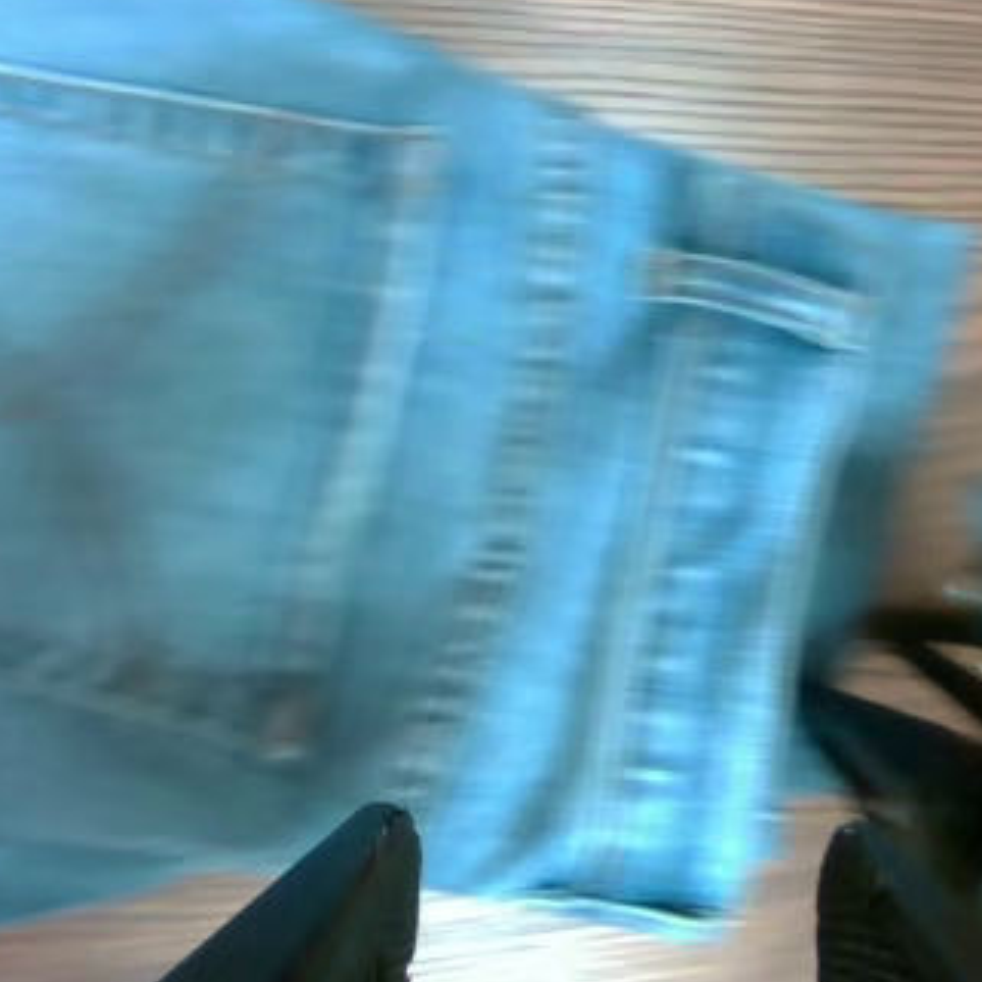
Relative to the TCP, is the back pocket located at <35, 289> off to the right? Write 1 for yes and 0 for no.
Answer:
0
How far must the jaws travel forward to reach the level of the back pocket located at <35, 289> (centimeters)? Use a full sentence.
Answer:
The forward distance from the fingertips along the tool axis to the back pocket located at <35, 289> is 15.4cm.
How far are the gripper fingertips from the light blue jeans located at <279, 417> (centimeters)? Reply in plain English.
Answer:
Distance from the fingertips to the light blue jeans located at <279, 417>: 17.4cm.
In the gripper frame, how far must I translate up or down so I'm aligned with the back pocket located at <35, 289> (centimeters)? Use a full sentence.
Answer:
In the gripper's own frame, the back pocket located at <35, 289>'s up/down displacement from the approach line is 1.8cm up.
